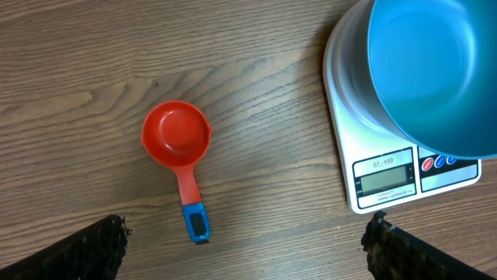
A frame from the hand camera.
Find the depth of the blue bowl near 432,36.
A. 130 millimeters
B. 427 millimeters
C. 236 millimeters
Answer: C
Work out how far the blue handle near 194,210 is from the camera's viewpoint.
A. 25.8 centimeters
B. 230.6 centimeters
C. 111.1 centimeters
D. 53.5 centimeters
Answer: A
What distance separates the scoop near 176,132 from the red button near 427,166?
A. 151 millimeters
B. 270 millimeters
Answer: B
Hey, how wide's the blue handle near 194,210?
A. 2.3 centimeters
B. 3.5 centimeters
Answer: A
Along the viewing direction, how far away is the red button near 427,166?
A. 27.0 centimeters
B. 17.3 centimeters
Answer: A
